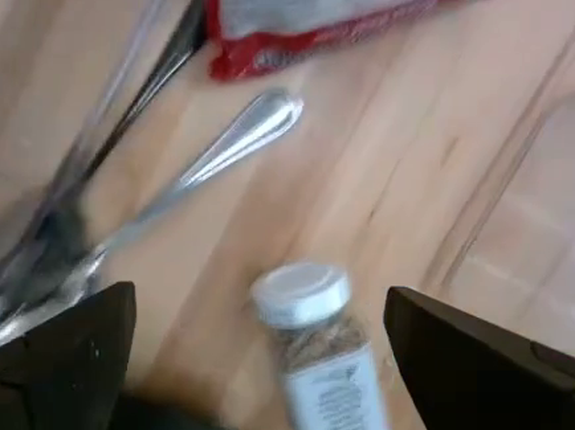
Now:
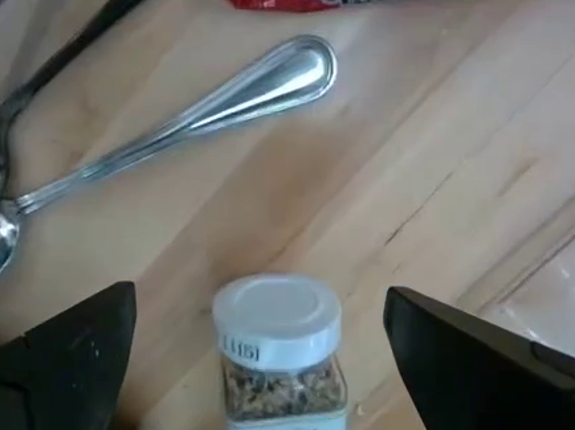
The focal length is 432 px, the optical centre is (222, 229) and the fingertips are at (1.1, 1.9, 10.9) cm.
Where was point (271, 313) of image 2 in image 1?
[295, 284]
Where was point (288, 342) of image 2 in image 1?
[313, 298]
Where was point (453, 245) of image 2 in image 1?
[420, 209]
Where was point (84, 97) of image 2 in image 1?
[126, 167]
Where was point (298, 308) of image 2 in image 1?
[314, 276]
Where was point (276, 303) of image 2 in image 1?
[297, 279]
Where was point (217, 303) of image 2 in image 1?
[254, 292]
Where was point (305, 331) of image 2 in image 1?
[323, 288]
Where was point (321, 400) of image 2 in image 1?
[347, 343]
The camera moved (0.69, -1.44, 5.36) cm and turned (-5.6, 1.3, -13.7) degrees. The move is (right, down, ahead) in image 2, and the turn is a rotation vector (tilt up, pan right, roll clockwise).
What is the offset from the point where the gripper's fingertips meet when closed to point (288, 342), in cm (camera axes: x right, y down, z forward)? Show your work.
Same point in image 1: (313, 298)
Lens distortion: small
With the camera's turn undone = (313, 298) rotated by (5.6, -1.3, 13.7) degrees = (288, 273)
Disparity in y = 273 - 342 = -69 px
Pixels from centre = 273 - 229 = 44 px
Depth = (focal length * move down - pixels from centre * move ahead) / disparity = (432 * (-1.44) - 44 * 5.36) / (-69) = (-622.08 - 235.84) / (-69) = -857.92 / (-69) = 12.4 cm
Right of the camera = (x - centre x) * depth / focal length = (288 - 222) * 12.4 / 432 = 1.9 cm
Down from the camera = (y - centre y) * depth / focal length = (342 - 229) * 12.4 / 432 = 3.2 cm
From the fingertips = (right, down, depth) - fingertips = (1.9, 3.2, 12.4) - (1.1, 1.9, 10.9) = (0.8, 1.3, 1.5) cm
Between the fingers? no
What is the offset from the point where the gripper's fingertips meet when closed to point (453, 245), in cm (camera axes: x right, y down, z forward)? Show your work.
Same point in image 1: (420, 209)
Lens distortion: small
With the camera's turn undone = (420, 209) rotated by (5.6, -1.3, 13.7) degrees = (413, 213)
Disparity in x = 413 - 453 = -40 px
Pixels from centre = 413 - 222 = 191 px
Depth = (focal length * move right - pixels from centre * move ahead) / disparity = (432 * 0.69 - 191 * 5.36) / (-40) = (298.08 - 1023.76) / (-40) = -725.68 / (-40) = 18.1 cm
Right of the camera = (x - centre x) * depth / focal length = (453 - 222) * 18.1 / 432 = 9.7 cm
Down from the camera = (y - centre y) * depth / focal length = (245 - 229) * 18.1 / 432 = 0.7 cm
From the fingertips = (right, down, depth) - fingertips = (9.7, 0.7, 18.1) - (1.1, 1.9, 10.9) = (8.6, -1.2, 7.2) cm
Between the fingers? no
